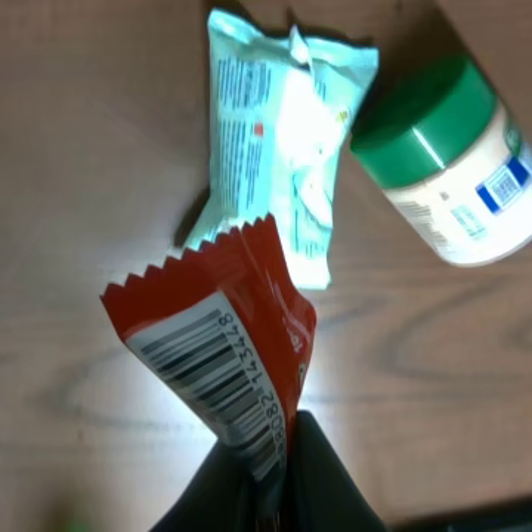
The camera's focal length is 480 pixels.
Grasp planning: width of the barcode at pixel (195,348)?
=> Roughly 1.2 cm.
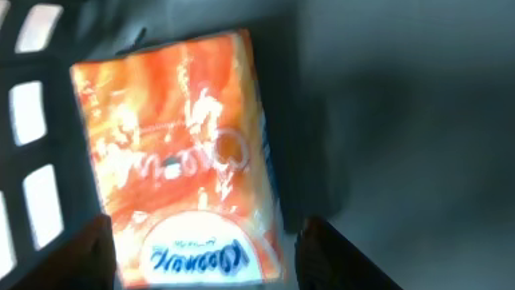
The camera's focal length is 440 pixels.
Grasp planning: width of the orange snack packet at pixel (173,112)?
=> Roughly 5.0 cm.
